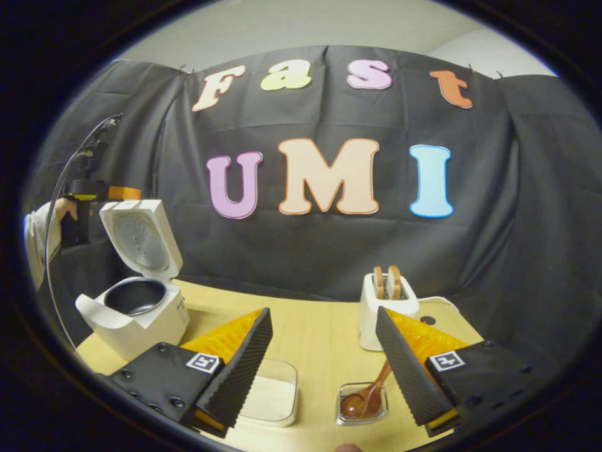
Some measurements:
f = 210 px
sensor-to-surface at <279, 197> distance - 0.746 meters
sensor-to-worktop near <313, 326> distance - 0.516 meters
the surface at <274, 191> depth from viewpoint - 0.747 meters
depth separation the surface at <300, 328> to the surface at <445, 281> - 0.095 meters
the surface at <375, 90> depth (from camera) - 0.628 meters
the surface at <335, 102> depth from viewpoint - 0.668 meters
